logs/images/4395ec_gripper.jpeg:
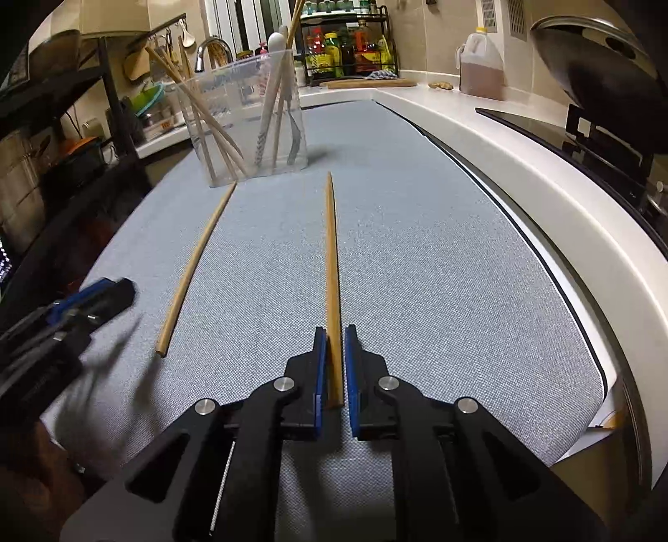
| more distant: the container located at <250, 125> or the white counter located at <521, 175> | The container. |
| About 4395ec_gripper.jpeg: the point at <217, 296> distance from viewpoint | 0.164 m. |
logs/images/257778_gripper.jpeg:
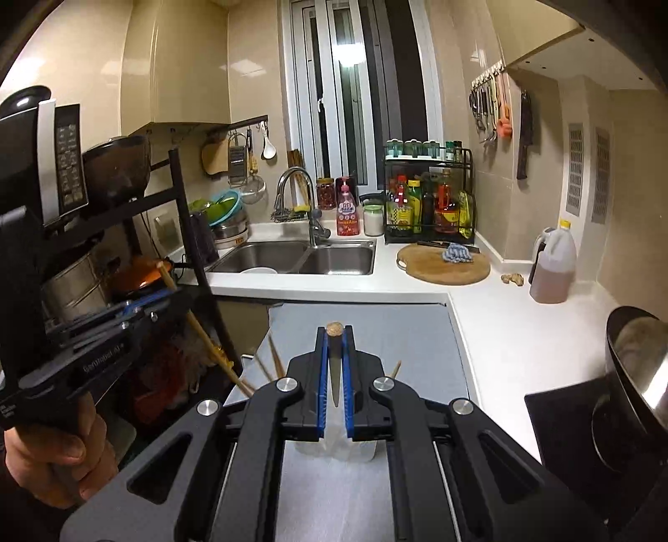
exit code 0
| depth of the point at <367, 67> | 0.979 m. |
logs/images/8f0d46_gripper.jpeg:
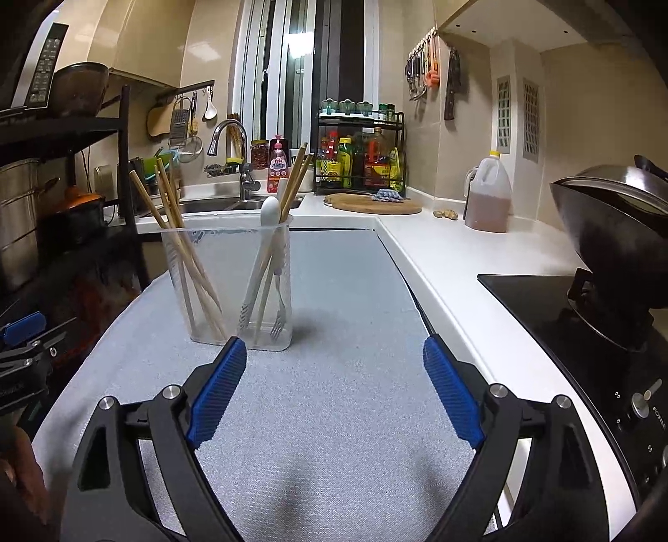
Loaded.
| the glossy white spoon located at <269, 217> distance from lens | 0.226 m. |
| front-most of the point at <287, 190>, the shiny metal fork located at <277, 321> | The point at <287, 190>. |
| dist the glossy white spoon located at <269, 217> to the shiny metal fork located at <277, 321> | 0.122 m. |
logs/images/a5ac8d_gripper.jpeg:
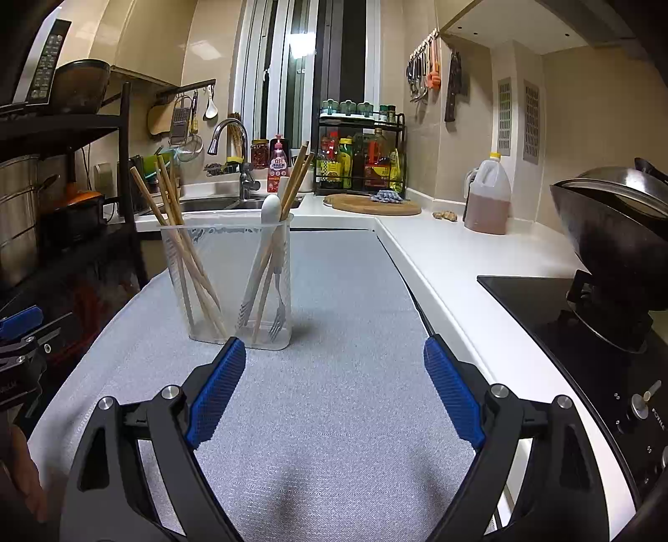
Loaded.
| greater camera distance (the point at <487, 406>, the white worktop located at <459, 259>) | The white worktop located at <459, 259>. |
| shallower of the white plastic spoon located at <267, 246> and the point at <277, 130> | The white plastic spoon located at <267, 246>. |
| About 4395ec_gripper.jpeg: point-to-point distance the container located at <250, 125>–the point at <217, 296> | 0.218 m. |
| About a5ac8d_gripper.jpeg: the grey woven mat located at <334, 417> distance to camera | 0.210 m. |
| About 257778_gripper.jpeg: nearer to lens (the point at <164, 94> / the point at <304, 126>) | The point at <164, 94>. |
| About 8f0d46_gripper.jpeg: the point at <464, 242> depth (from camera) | 0.541 m. |
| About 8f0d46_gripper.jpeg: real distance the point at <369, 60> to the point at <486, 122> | 0.772 m. |
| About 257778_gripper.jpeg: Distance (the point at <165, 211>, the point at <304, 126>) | 0.831 m. |
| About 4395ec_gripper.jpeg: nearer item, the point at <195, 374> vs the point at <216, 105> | The point at <195, 374>. |
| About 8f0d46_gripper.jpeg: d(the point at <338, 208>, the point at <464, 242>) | 0.417 m. |
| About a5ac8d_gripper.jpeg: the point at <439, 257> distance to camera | 0.451 m. |
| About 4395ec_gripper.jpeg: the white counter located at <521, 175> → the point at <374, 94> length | 0.590 m. |
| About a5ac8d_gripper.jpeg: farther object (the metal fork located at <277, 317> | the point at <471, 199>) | The point at <471, 199>. |
